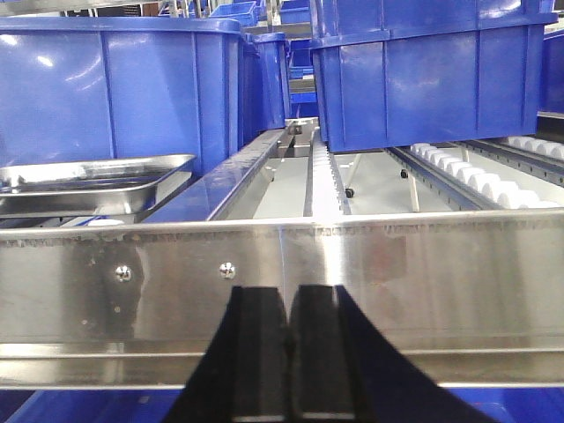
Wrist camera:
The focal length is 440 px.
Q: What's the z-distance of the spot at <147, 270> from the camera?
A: 0.239 meters
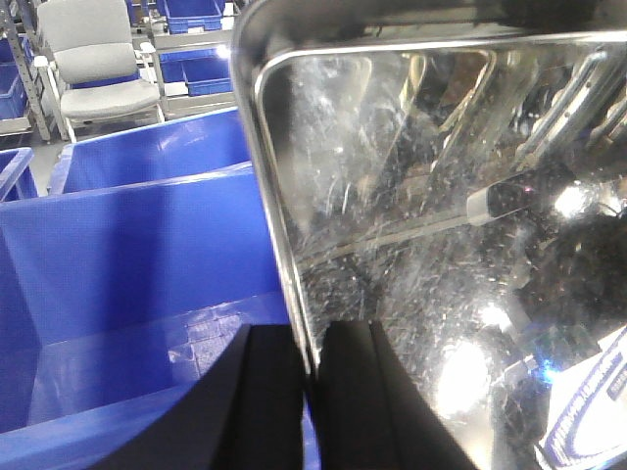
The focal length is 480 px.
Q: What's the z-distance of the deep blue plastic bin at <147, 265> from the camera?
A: 0.515 meters
